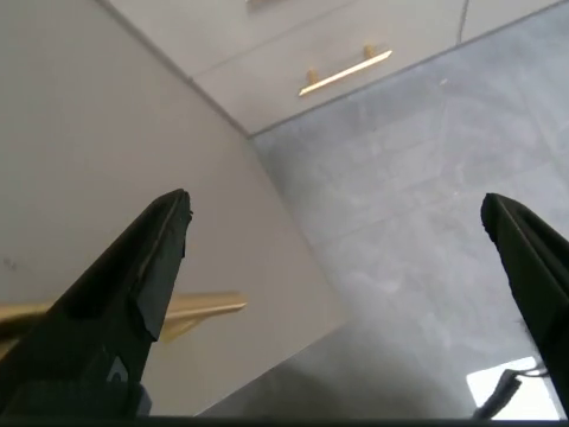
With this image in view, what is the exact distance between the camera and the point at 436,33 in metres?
0.60

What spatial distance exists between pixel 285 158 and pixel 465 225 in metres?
0.40

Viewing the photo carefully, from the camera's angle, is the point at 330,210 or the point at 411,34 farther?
the point at 330,210

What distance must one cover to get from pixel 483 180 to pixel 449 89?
8.17 inches

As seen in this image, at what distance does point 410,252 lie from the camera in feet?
2.35

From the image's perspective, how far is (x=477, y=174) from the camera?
71.4 centimetres

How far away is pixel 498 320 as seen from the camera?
64.2cm

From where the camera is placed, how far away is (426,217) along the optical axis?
0.72 meters

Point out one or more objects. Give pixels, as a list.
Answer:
- slim gold bar handle (199, 311)

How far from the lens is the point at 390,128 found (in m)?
0.79

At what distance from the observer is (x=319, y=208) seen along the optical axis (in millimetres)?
799

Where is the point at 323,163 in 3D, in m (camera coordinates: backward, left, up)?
(-0.822, -0.084, 0.107)

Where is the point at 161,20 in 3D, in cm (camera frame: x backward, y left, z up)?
(-43.1, 13.3, 21.1)

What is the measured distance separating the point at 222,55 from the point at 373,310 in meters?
0.51

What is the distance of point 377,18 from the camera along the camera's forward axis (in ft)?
1.74

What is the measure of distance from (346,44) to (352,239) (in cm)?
36.2
